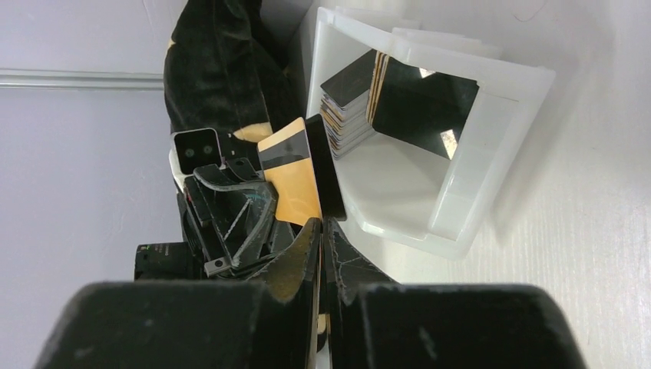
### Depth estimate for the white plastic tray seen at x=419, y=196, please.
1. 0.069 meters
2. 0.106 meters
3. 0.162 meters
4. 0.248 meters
4. 0.248 meters

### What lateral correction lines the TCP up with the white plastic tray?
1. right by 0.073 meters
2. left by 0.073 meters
1. right by 0.073 meters

